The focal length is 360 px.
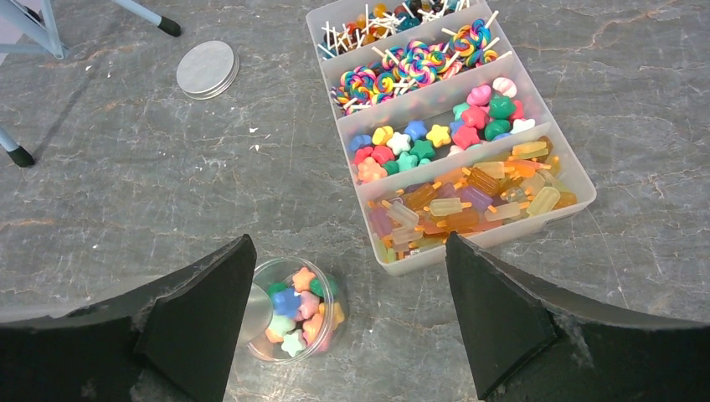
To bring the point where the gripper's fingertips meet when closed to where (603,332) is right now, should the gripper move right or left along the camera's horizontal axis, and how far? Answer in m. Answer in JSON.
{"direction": "right", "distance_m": 0.040}

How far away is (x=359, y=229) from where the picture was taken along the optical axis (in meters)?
0.354

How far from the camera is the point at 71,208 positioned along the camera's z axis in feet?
1.459

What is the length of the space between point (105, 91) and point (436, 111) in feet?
1.507

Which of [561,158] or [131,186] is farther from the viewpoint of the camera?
[131,186]

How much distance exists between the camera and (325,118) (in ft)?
1.334

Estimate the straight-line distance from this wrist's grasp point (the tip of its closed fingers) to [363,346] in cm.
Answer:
20.0

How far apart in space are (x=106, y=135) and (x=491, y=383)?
540 millimetres

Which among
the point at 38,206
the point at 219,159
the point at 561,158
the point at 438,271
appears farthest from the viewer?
the point at 38,206

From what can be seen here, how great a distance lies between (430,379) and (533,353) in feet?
0.814

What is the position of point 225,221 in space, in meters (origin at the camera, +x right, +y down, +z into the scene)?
(-0.137, 0.021, 0.389)

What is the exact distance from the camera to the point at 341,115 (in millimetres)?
363

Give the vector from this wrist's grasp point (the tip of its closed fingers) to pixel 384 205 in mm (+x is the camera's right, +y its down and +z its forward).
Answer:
(30, -14, 173)

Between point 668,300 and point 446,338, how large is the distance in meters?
0.173

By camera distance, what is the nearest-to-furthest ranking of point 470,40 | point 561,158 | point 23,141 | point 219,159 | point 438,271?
point 561,158, point 438,271, point 470,40, point 219,159, point 23,141

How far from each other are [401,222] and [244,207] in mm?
175

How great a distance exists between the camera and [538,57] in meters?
0.374

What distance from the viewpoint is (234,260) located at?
121 millimetres

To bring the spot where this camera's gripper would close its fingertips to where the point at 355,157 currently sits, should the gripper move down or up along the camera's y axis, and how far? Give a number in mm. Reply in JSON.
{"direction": "up", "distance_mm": 62}

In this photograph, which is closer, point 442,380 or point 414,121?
point 442,380

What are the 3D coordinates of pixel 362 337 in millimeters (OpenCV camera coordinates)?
(8, 119, 319)

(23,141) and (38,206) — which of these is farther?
(23,141)

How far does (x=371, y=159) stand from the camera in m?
0.349

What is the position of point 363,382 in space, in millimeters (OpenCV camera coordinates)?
(9, 153, 306)

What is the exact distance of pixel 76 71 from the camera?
1.746 ft

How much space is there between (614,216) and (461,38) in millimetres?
215

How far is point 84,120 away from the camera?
0.493 metres
